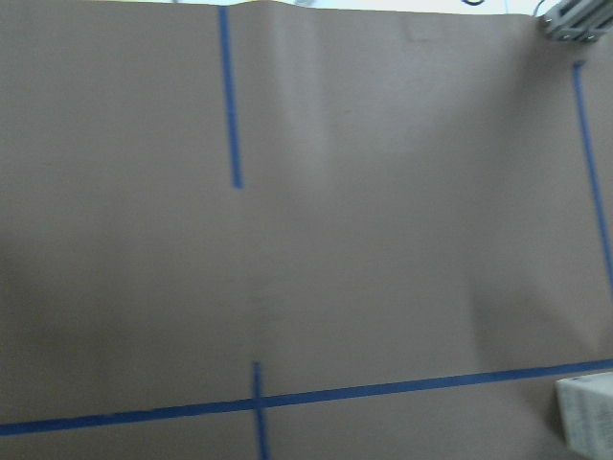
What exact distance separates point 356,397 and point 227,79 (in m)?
0.34

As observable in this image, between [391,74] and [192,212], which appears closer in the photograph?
[192,212]

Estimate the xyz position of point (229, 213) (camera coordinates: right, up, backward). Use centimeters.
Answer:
(-7.6, 1.9, -43.6)

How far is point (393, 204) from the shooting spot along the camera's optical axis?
0.46 m

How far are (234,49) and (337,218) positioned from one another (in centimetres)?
20.4

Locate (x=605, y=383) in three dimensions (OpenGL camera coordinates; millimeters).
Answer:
(300, -152, -444)

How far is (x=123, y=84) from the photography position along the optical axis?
0.44 m

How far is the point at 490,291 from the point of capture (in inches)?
18.36

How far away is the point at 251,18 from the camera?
1.529 feet

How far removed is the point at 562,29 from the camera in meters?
0.51

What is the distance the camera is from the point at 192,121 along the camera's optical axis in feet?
1.45

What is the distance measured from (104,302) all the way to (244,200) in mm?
160

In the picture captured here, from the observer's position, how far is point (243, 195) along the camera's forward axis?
44.1 cm

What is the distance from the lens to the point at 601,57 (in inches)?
20.67

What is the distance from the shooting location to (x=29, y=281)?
402mm

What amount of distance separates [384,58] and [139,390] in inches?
16.33

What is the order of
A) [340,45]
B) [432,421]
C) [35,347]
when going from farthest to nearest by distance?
1. [340,45]
2. [432,421]
3. [35,347]

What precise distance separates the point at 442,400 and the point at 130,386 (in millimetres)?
299

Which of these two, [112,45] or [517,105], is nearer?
[112,45]

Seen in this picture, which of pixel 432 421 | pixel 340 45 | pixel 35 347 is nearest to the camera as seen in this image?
pixel 35 347

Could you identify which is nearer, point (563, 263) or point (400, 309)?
point (400, 309)

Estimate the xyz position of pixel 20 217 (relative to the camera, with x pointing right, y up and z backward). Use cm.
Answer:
(-26.3, 1.4, -40.7)

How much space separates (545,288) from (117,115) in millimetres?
474
